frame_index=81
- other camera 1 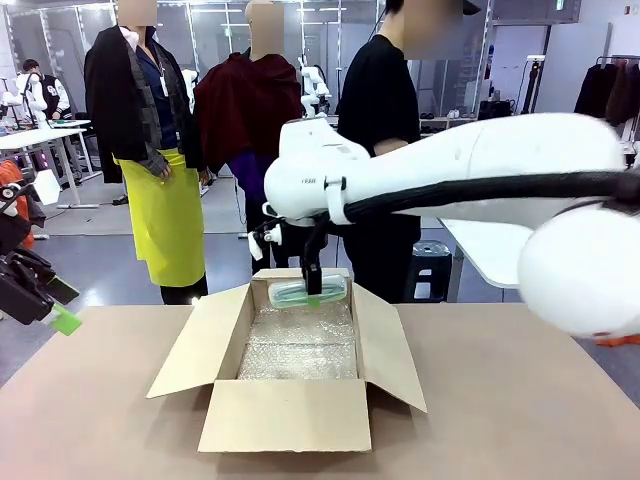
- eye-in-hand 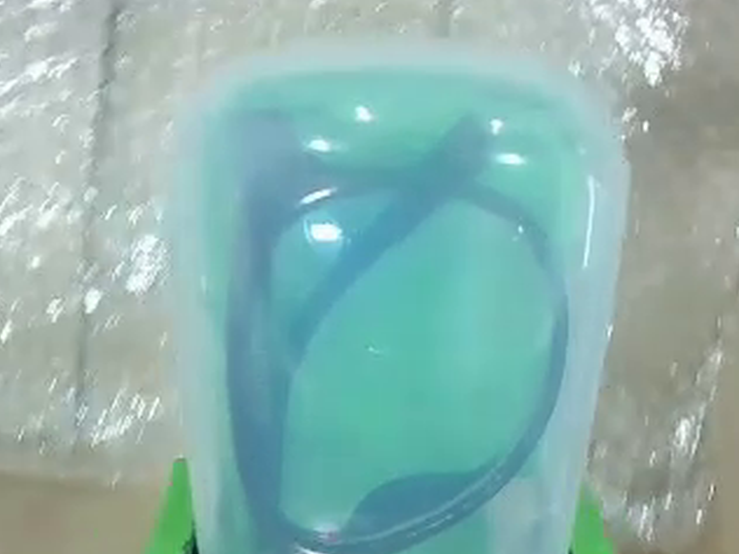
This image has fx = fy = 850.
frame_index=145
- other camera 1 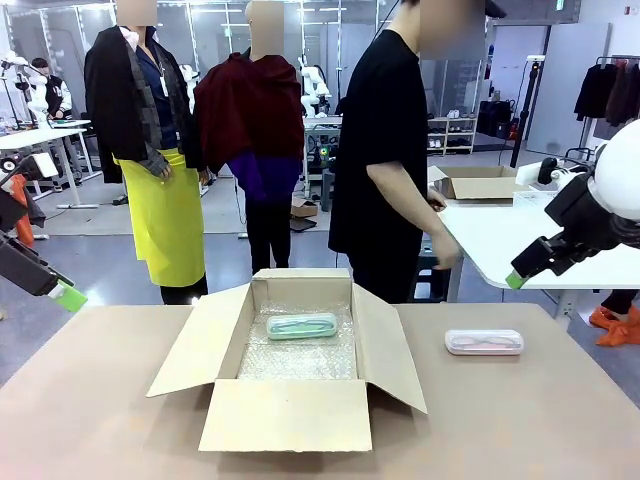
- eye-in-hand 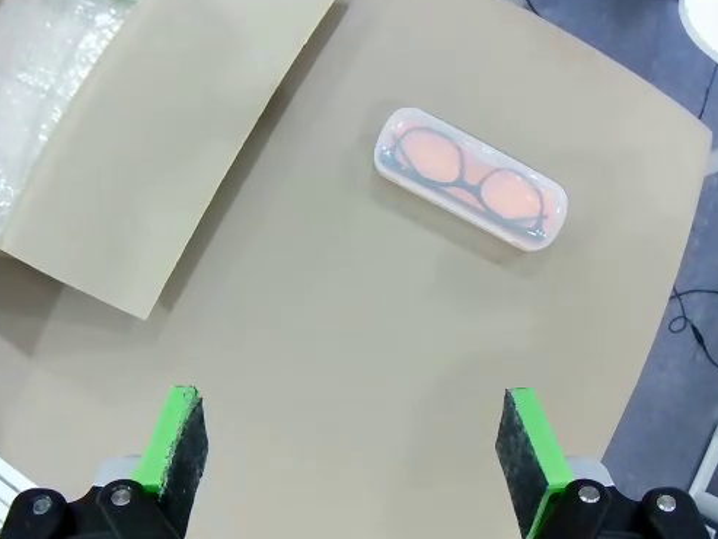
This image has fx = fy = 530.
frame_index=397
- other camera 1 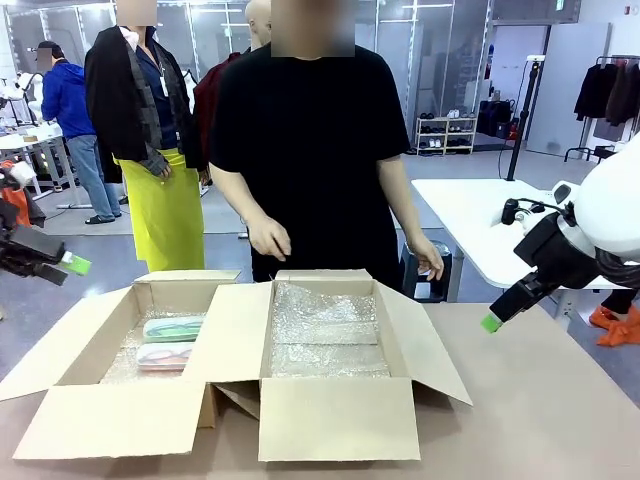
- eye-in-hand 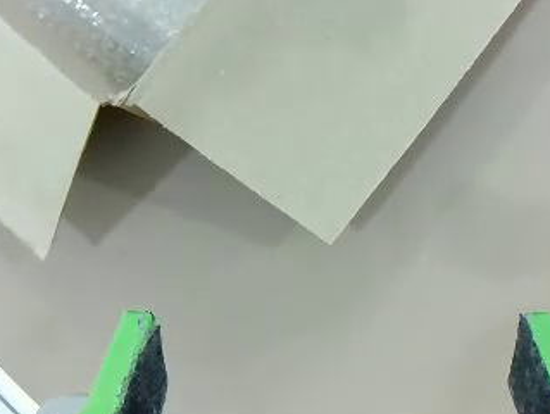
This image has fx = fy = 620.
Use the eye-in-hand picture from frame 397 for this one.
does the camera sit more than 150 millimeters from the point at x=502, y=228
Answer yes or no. yes
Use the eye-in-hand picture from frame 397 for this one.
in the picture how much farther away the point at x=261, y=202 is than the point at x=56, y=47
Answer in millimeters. 69 millimeters
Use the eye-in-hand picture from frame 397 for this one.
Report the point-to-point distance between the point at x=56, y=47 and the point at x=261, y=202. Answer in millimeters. 148 millimeters
